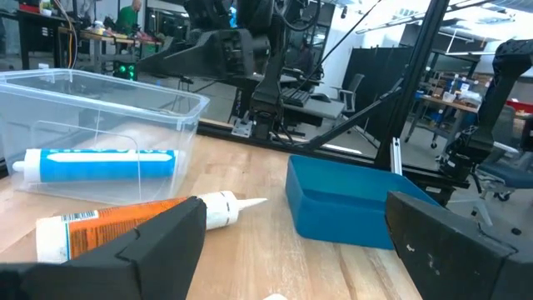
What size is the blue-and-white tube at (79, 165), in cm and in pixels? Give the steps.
Physical size ≈ 20.7 cm
Edge pixels: (12, 165), (176, 165)
Size in pixels = 176 - 12 = 164 px
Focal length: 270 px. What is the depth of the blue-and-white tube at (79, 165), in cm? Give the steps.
Distance from the camera = focal length · physical size / size in pixels = 270 · 20.7 / 164 = 34.1 cm
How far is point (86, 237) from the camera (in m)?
0.248
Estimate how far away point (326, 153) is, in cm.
76.9
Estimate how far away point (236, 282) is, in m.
0.301
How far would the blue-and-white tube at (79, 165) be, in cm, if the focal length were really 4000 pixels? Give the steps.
Distance from the camera = focal length · physical size / size in pixels = 4000 · 20.7 / 164 = 504.9 cm
